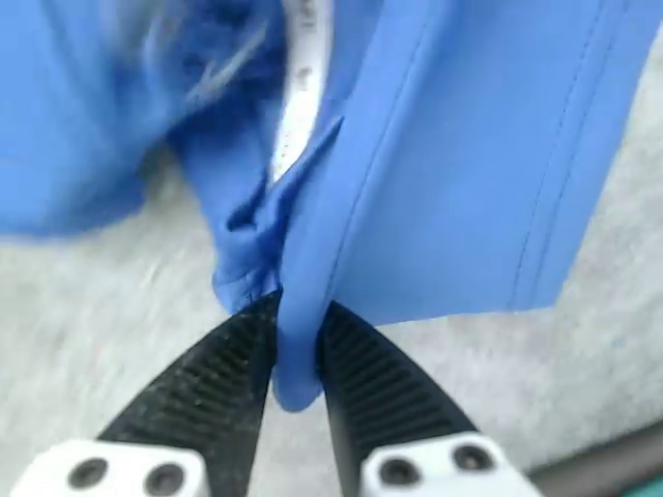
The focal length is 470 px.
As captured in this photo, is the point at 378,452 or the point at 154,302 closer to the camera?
the point at 378,452

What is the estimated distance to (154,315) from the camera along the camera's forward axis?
16.9cm

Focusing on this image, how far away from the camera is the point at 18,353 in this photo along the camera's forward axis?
18.2 centimetres

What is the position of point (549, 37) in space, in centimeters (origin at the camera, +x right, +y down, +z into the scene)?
(5.6, -5.2, 11.9)

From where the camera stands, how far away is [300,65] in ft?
0.394

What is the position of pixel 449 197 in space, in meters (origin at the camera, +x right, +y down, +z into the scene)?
(0.036, -0.014, 0.139)

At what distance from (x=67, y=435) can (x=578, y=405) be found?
0.210m

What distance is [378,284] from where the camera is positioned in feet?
0.494

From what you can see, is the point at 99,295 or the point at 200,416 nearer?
the point at 200,416

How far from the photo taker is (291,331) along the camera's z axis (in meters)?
0.127

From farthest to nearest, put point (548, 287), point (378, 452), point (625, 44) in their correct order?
point (548, 287) > point (625, 44) > point (378, 452)

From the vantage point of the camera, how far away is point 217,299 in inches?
6.50

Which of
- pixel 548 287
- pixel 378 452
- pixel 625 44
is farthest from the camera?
pixel 548 287

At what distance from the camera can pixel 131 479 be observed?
0.070m

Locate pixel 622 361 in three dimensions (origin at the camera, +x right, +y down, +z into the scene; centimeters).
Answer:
(10.6, 4.3, 16.9)

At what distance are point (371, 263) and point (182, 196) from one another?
6.2 cm

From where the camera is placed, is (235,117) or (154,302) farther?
(154,302)

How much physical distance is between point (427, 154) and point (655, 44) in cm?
6.2

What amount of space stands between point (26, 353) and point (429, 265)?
0.510 ft

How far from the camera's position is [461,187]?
13.8cm

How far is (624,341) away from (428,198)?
0.092 metres

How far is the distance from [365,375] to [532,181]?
0.077 meters

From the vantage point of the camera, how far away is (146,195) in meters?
0.147
